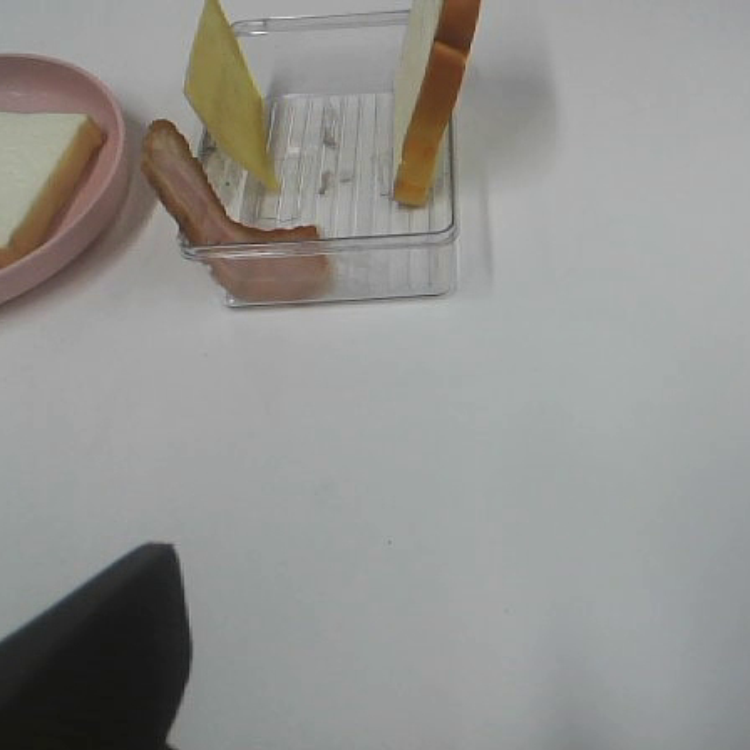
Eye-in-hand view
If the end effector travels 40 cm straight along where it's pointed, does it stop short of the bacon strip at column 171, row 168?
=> no
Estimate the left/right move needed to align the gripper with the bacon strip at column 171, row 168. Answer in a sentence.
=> The horizontal offset in the image from the tool tip to the bacon strip at column 171, row 168 is 13.4 cm left.
